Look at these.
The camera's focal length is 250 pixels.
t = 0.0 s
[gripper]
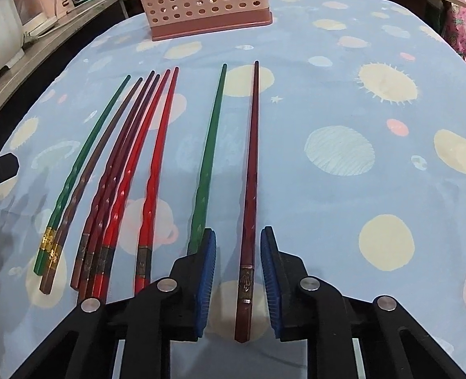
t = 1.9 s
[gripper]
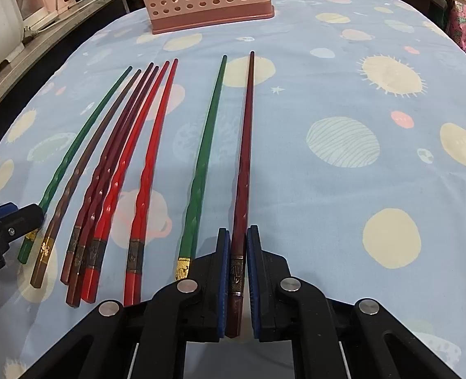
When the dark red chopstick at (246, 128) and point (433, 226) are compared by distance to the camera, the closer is point (433, 226).
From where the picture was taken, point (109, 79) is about 26.1 cm away.
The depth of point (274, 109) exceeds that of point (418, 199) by 5.8 cm.
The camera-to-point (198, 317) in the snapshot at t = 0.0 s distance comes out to 7.0 cm.
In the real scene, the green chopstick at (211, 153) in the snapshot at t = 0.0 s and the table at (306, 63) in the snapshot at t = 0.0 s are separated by 14.3 cm, point to point.
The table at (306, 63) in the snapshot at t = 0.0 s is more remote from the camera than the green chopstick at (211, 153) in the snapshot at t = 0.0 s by 4.8 cm.
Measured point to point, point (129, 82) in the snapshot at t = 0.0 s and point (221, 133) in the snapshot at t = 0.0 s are 16.1 cm apart.
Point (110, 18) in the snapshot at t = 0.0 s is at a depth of 52.7 cm.
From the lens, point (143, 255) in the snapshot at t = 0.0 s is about 14.1 cm away.
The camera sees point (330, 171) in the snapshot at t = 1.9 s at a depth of 14.3 cm.
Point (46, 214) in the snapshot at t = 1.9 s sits 16.4 cm from the camera.
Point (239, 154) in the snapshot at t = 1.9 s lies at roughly 16.2 cm from the camera.
